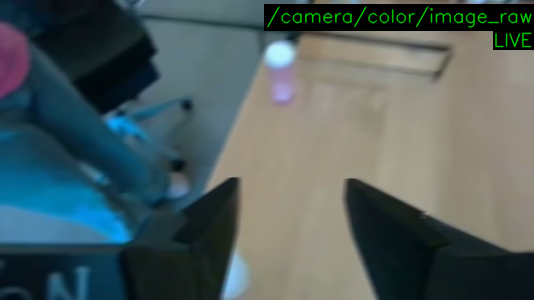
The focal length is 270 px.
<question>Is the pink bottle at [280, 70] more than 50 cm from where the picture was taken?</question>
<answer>no</answer>
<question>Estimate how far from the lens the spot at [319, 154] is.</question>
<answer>roughly 25.6 cm</answer>
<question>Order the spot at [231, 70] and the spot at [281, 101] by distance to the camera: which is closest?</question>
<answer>the spot at [281, 101]</answer>
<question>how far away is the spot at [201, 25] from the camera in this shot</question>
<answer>roughly 199.1 cm</answer>
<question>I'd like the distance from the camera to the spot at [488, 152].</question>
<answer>roughly 39.0 cm</answer>
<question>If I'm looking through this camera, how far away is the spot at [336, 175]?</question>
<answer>roughly 24.2 cm</answer>
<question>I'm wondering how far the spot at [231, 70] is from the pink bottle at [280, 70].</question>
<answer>roughly 152.3 cm</answer>
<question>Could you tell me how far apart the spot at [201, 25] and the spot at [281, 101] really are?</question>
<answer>roughly 197.1 cm</answer>
